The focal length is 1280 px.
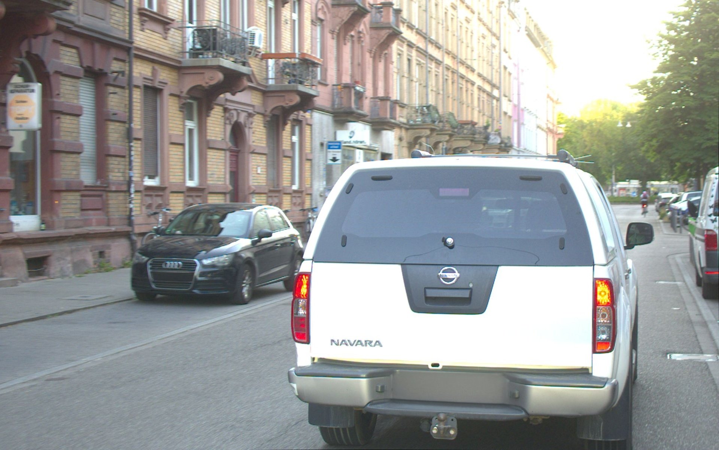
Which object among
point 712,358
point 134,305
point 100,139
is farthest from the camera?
point 100,139

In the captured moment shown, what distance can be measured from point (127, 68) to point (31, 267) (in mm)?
5773

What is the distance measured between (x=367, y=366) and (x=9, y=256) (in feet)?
49.5

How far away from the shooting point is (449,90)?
65265mm

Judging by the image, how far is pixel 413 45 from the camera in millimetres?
55368

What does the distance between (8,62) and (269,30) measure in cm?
1376

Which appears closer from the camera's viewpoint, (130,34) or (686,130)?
(130,34)

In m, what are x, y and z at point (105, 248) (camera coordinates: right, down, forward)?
(-4.75, 0.52, 24.28)

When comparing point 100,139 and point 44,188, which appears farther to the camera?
point 100,139

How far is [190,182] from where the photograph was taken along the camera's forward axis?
28.7 metres

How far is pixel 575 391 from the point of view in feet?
21.0

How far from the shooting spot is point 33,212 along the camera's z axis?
72.0ft

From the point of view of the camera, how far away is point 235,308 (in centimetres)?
1744

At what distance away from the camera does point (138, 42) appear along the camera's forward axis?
25.6 metres

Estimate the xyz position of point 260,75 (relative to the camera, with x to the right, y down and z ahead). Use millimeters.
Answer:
(-2544, -3773, 33631)

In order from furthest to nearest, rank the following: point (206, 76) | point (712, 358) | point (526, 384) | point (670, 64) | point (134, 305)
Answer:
point (670, 64) → point (206, 76) → point (134, 305) → point (712, 358) → point (526, 384)

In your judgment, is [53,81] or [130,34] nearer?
[53,81]

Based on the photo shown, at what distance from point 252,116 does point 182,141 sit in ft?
16.7

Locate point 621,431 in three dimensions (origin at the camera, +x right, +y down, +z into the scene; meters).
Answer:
(1.42, 1.13, 6.91)

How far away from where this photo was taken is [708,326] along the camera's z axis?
15524 millimetres

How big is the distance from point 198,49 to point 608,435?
2315 cm

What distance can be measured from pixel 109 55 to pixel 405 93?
2980 centimetres

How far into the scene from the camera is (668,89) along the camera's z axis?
227 feet
